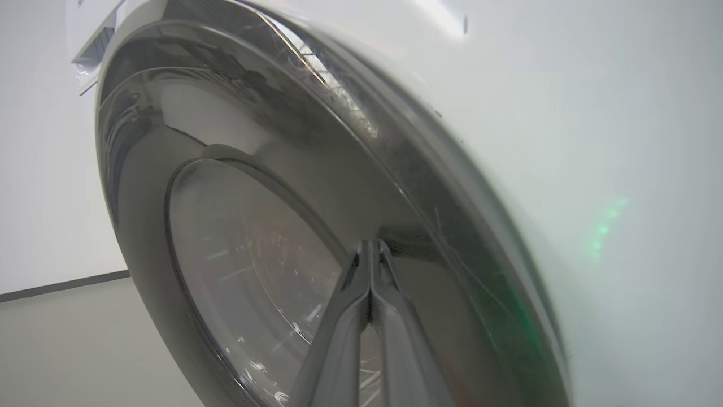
In camera coordinates, the point at column 147, row 375 has a depth of 84 cm.
The point at column 139, row 379 lies at roughly 83 cm from the camera.
The 3D distance between the point at column 139, row 379 and the point at column 147, row 375 comes to 2 cm.
